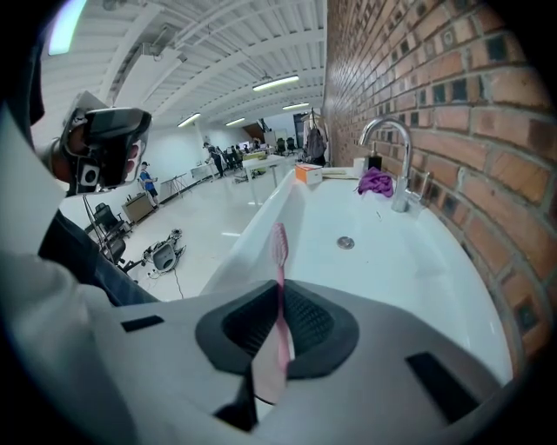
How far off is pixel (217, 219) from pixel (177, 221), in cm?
~113.2 cm
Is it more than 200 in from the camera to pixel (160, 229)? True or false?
false
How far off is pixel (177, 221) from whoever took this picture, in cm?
~254.7 cm
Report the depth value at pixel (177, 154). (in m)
~4.030 m
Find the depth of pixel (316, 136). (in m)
~2.079 m
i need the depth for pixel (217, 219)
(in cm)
~236.3 cm
